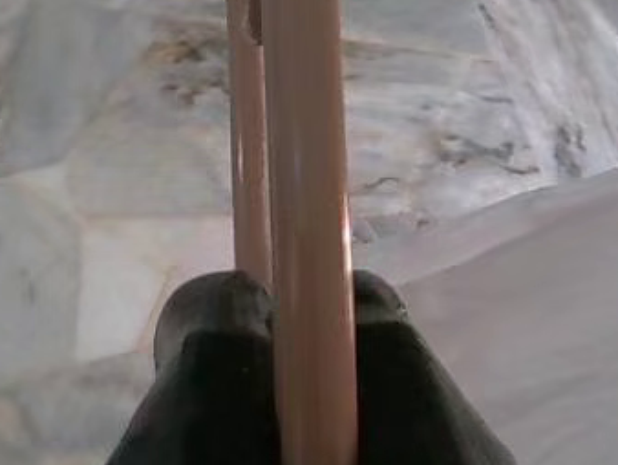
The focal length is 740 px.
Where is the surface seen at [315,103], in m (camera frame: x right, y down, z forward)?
(0.000, -0.011, 0.065)

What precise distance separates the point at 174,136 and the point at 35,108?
7.08 inches

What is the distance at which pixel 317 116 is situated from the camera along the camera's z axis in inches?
2.54

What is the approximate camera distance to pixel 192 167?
3.262 ft

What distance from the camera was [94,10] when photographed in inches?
39.78

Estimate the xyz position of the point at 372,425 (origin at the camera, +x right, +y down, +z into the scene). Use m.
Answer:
(0.005, 0.016, 0.060)

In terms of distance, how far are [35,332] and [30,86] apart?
313 millimetres

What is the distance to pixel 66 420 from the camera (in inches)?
31.09

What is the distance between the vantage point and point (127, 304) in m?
0.874

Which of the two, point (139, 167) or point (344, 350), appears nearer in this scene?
point (344, 350)

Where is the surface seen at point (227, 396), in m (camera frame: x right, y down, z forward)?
(-0.007, 0.014, 0.061)

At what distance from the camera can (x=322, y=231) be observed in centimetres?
6.2

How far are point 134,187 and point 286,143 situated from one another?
0.902m

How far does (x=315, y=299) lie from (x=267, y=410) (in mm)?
10

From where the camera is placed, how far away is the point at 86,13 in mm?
1003

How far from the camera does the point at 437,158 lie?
1.247 metres

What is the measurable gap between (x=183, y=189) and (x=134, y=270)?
0.136 m

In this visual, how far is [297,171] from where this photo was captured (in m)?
0.063

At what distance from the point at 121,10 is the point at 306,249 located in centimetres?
105.1

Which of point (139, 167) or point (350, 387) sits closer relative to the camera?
point (350, 387)
